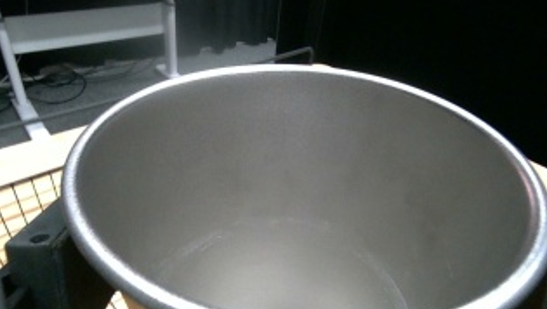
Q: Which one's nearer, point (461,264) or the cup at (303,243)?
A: point (461,264)
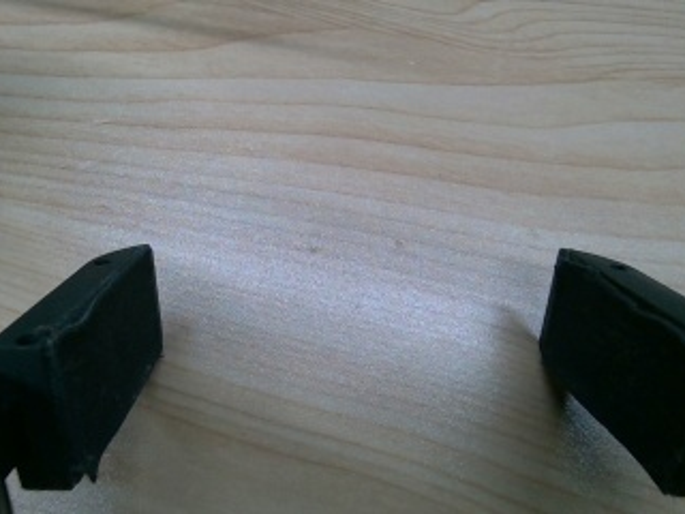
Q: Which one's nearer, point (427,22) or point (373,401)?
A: point (373,401)
